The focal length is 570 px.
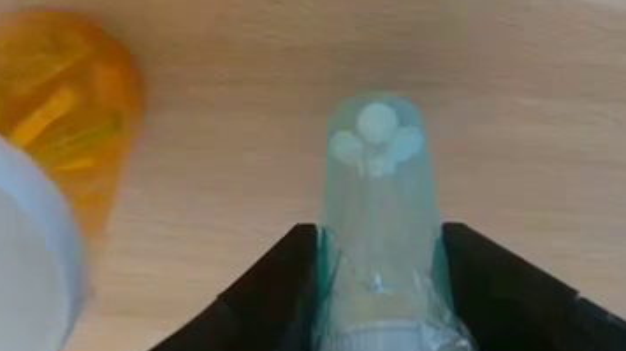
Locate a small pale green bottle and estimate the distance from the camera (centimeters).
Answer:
[380, 285], 8.8 centimeters

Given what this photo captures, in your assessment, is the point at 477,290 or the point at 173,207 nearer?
the point at 477,290

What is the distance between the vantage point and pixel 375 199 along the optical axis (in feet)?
0.334

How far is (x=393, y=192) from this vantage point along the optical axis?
4.05 inches

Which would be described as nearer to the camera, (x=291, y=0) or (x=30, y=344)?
(x=30, y=344)

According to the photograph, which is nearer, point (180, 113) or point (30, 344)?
point (30, 344)

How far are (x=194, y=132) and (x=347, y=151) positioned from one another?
0.040m

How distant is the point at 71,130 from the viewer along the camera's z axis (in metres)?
0.112

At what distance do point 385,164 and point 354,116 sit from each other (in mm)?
13

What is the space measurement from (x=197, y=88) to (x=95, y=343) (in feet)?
0.268

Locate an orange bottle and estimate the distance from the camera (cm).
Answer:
[55,107], 11.1 cm

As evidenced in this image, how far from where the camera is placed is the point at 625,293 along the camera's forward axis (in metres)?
0.164

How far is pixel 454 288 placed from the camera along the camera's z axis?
9.6 cm

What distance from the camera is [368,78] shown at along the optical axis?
128mm

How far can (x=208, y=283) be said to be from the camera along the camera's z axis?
0.152m

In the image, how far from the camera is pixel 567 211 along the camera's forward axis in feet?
0.489

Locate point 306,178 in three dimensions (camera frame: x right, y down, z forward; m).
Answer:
(-0.001, 0.000, 0.139)

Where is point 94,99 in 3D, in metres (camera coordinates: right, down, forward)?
(-0.045, -0.016, 0.116)

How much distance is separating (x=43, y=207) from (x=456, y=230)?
67 millimetres
